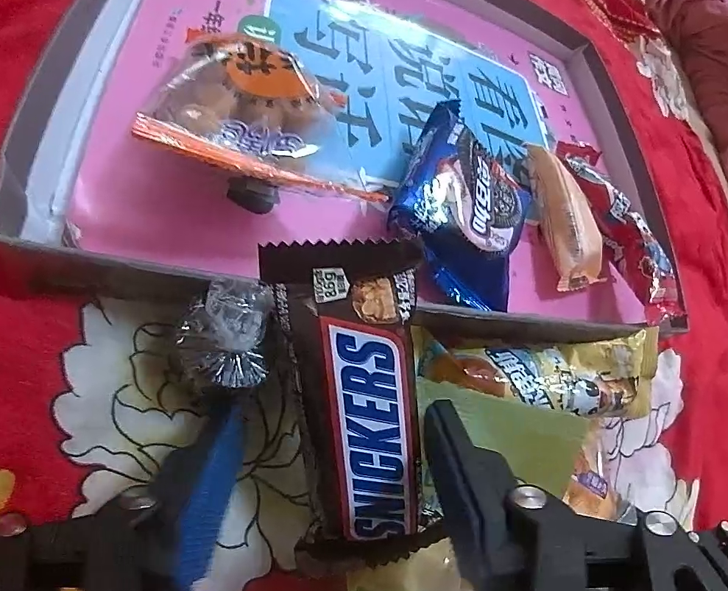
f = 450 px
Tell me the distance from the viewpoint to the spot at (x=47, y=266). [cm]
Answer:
9.3
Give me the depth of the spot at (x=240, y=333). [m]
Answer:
0.102
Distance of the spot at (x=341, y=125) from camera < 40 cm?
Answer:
Yes.
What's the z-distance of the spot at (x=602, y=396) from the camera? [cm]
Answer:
14.9
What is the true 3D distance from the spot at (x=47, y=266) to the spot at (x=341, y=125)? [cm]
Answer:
12.3
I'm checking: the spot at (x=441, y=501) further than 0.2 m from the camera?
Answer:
No.
